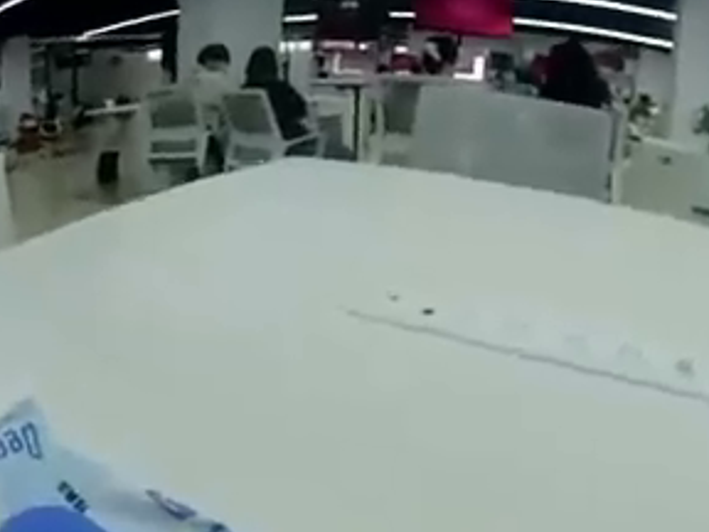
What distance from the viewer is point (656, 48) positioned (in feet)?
13.982

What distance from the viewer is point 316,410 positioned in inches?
11.05

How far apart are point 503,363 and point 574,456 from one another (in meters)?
0.096

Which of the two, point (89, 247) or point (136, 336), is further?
point (89, 247)

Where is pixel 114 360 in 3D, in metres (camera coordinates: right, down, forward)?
(-0.162, 0.059, 0.322)

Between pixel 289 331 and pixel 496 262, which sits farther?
pixel 496 262

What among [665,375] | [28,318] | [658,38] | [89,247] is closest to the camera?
[665,375]

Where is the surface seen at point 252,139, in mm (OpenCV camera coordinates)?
(-625, -782, 3105)

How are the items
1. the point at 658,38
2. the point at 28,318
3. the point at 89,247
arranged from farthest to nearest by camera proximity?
the point at 658,38 > the point at 89,247 > the point at 28,318

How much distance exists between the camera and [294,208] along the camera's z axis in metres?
0.690

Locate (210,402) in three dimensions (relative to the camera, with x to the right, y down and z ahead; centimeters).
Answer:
(-8.3, 7.6, 28.3)

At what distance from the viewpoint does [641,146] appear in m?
2.511

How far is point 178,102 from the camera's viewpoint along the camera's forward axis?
3289mm

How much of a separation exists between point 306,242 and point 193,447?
1.069 feet

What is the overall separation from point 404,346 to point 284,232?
0.900ft

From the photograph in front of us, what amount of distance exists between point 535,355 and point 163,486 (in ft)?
0.826

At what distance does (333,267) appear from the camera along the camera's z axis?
0.486m

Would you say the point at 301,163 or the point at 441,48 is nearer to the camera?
the point at 301,163

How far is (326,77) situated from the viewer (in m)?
3.714

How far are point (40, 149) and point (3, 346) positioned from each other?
5481 mm

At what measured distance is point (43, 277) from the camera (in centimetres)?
46.2

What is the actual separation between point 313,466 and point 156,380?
12.5 centimetres

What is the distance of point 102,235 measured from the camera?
58.7cm
